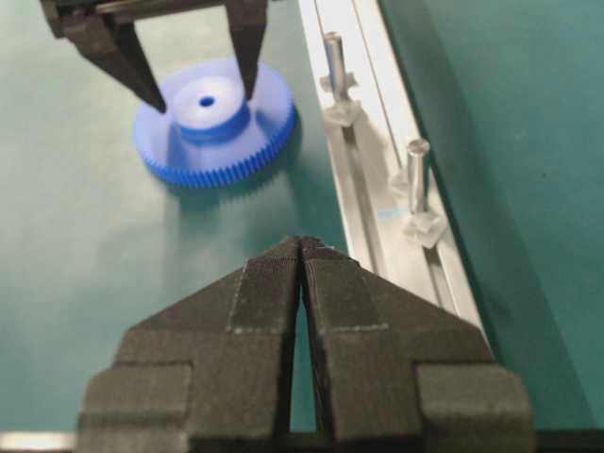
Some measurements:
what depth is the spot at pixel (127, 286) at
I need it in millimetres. About 375 mm.
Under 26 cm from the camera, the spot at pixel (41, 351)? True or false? False.
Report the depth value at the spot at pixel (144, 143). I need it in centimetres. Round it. About 42 cm.
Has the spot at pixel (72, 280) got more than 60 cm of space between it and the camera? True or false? False.
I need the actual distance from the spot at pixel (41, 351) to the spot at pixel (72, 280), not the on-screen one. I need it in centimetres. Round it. About 5 cm.
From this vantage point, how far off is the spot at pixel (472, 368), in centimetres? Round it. About 8 cm.
